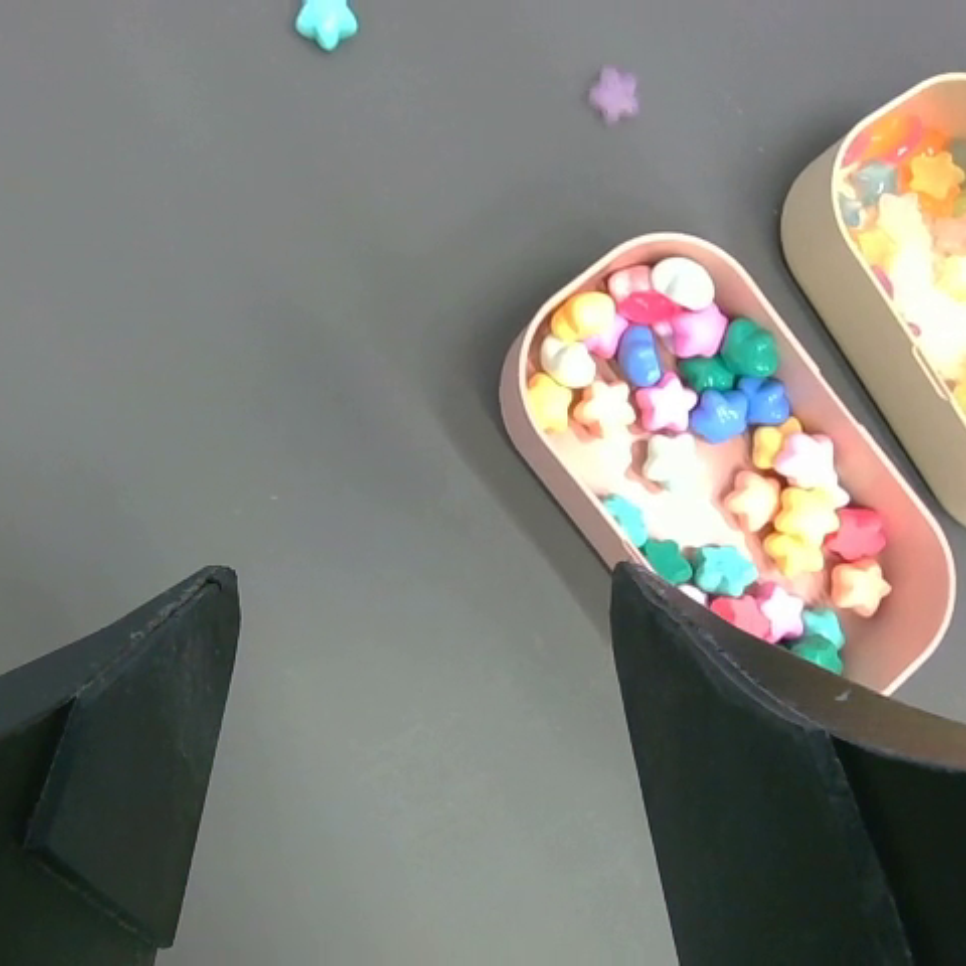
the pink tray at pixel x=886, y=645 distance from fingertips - 24.3 centimeters
